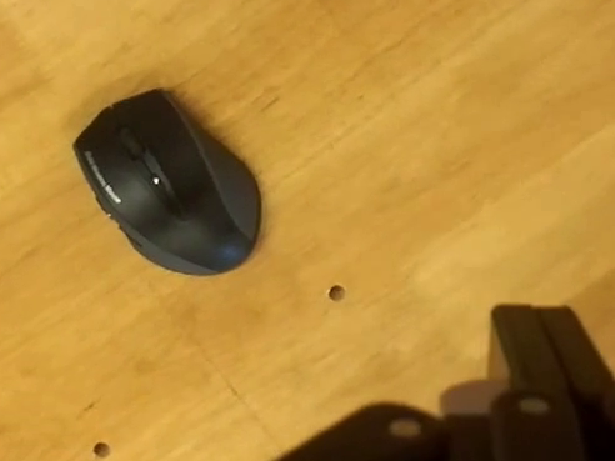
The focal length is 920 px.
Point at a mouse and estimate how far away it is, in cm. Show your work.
Position in the image: (175, 188)
Edge pixels: (94, 119), (247, 258)
Size in the image = sqrt((247 - 94)**2 + (258 - 119)**2) = 207 px
True size ~ 10.3 cm
Depth = focal length * true size / size in the image = 920 * 10.3 / 207 = 45.8 cm
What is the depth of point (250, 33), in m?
0.464
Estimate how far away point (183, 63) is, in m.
0.462
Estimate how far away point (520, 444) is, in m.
0.119
